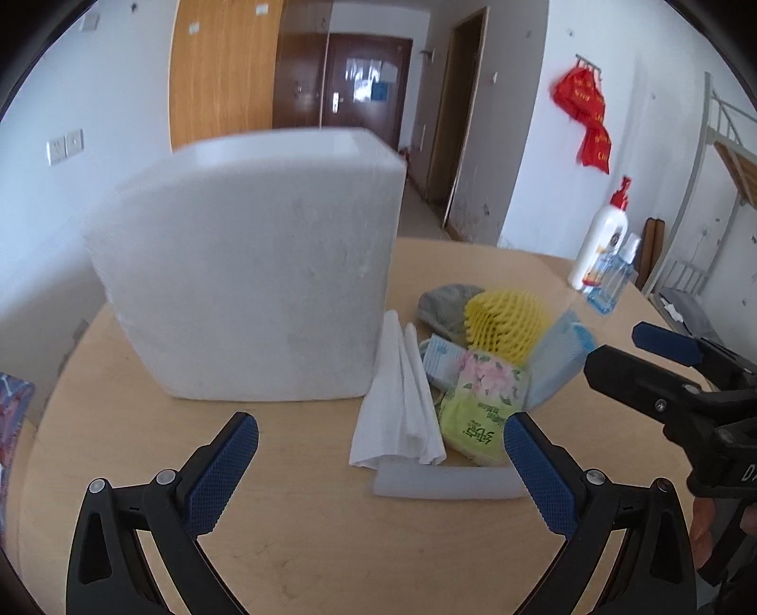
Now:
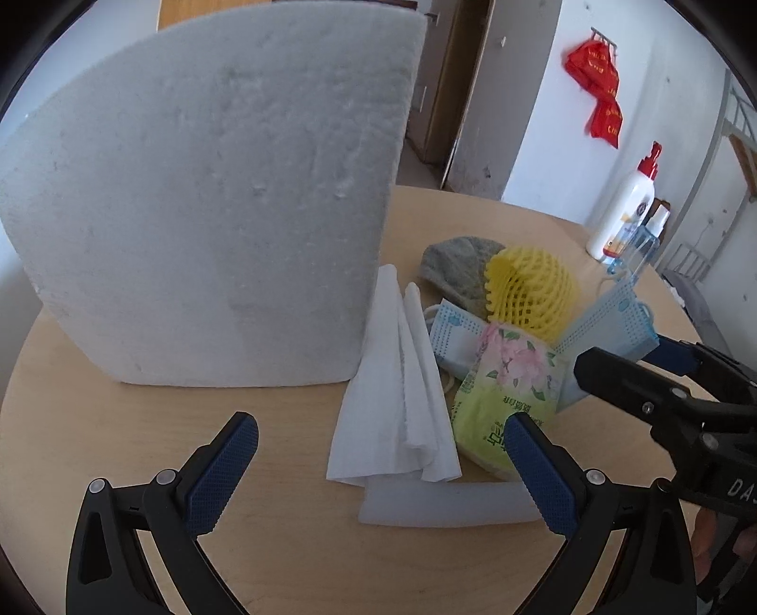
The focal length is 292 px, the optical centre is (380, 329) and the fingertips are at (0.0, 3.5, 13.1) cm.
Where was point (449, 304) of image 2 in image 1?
[437, 338]
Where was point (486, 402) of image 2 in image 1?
[463, 406]
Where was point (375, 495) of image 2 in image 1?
[385, 474]
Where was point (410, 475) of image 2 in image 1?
[410, 460]
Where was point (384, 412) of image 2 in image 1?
[390, 413]
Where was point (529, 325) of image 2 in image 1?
[499, 350]
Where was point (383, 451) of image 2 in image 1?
[390, 442]
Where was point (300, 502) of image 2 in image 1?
[329, 481]
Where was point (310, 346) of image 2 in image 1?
[338, 367]
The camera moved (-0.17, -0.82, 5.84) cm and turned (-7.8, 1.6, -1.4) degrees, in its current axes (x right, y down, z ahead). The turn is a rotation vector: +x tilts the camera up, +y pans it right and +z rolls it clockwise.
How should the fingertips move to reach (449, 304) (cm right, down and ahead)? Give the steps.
In image 1: (437, 338)
Lens distortion: small
Without the rotation = (437, 338) rotated by (7.8, -1.6, 1.4) degrees = (429, 299)
Parallax in x = 429 − 449 = -20 px
Pixels from centre = 429 − 380 = 49 px
Depth = (focal length × move right − pixels from centre × move ahead) / parallax = (292 × (-0.17) − 49 × 5.84) / (-20) = (-49.64 − 286.16) / (-20) = -335.8 / (-20) = 16.8 cm
Right of the camera = (x − centre x) × depth / focal length = (449 − 380) × 16.8 / 292 = 4.0 cm
Down from the camera = (y − centre y) × depth / focal length = (304 − 329) × 16.8 / 292 = -1.4 cm
From the fingertips = (right, down, depth) − fingertips = (4.0, -1.4, 16.8) − (0.0, 3.5, 13.1) = (4.0, -4.9, 3.7) cm
Is that point where the fingertips would close? no
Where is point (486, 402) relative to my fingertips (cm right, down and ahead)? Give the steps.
In image 1: (463, 406)
Lens distortion: small
Without the rotation = (463, 406) rotated by (7.8, -1.6, 1.4) degrees = (451, 366)
Parallax in y = 366 − 402 = -36 px
Pixels from centre = 366 − 329 = 37 px
Depth = (focal length × move down − pixels from centre × move ahead) / parallax = (292 × (-0.82) − 37 × 5.84) / (-36) = (-239.44 − 216.08) / (-36) = -455.52 / (-36) = 12.7 cm
Right of the camera ≈ 4.9 cm
Down from the camera ≈ 3.4 cm
From the fingertips = (right, down, depth) − fingertips = (4.9, 3.4, 12.7) − (0.0, 3.5, 13.1) = (4.9, -0.1, -0.4) cm
Is that point where the fingertips would close? maybe
